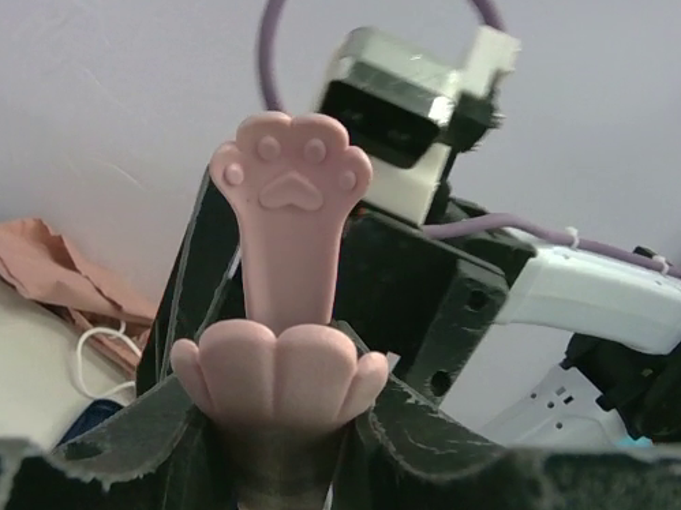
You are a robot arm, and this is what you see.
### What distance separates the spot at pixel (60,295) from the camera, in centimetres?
62.6 cm

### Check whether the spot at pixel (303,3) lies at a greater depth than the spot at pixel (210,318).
yes

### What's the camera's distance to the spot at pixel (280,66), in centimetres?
68.4 cm

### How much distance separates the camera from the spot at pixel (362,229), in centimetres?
22.6 cm

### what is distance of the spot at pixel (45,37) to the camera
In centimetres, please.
65.6 cm

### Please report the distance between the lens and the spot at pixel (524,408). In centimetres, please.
51.2 cm

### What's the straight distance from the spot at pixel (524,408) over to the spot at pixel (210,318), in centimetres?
38.1 cm

